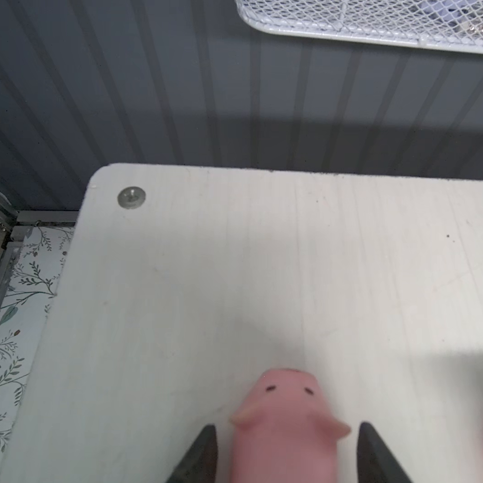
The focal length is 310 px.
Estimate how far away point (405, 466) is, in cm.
10.4
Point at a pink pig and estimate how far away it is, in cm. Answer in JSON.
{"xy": [284, 465], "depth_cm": 7.7}
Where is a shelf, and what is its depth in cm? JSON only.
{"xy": [369, 276], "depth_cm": 13.4}
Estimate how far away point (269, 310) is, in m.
0.123
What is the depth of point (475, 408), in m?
0.114
